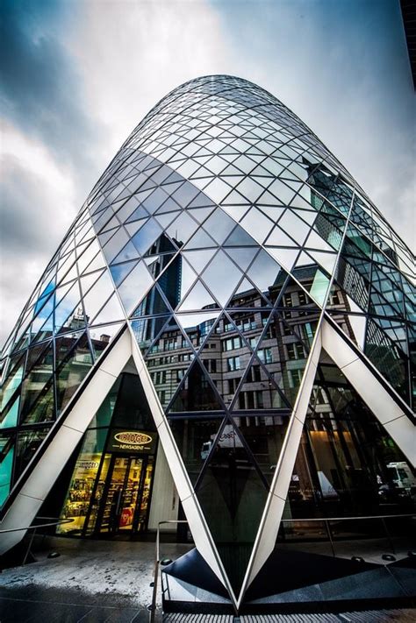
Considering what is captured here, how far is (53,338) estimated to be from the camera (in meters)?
11.7

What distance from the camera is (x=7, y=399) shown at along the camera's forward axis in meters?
11.5

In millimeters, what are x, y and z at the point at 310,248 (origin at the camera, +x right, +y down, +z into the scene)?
(4717, -2916, 12070)

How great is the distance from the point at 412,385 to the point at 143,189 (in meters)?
16.4

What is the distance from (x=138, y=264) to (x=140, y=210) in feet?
14.0

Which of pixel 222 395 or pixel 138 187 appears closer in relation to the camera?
pixel 222 395

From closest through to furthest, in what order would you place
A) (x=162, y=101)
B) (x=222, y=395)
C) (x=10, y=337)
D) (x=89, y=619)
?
(x=89, y=619)
(x=222, y=395)
(x=10, y=337)
(x=162, y=101)

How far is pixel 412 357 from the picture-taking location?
1012 centimetres

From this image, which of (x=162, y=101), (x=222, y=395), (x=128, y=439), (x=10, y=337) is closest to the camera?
(x=222, y=395)

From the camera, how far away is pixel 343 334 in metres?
9.45

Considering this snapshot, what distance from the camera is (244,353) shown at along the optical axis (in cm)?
868

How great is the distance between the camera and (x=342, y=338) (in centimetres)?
938

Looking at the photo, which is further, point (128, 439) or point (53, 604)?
point (128, 439)

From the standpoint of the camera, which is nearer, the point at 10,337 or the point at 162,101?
the point at 10,337

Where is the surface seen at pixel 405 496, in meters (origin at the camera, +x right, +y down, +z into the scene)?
(8.04, 7.52, 10.62)

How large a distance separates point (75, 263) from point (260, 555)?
14.6m

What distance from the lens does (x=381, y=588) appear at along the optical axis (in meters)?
5.41

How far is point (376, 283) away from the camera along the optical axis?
1207 cm

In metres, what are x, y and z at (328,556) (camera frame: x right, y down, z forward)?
(3.22, 6.55, 6.97)

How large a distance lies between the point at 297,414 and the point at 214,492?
127 inches

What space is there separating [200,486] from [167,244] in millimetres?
9622

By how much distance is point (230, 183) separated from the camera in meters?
14.4

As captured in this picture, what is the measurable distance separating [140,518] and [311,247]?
1386 cm
